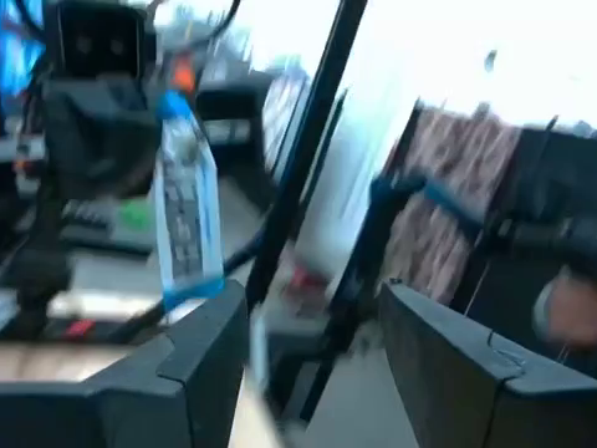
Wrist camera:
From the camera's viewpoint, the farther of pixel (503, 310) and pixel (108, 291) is pixel (503, 310).
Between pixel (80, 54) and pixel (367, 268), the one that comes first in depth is pixel (80, 54).
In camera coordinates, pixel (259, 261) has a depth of 28.5 inches.
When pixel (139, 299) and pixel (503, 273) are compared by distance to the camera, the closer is pixel (139, 299).
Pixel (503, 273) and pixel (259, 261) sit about 83.0 inches from each other.
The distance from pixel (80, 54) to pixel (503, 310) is 102.0 inches.
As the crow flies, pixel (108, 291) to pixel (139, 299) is 2.5 inches.
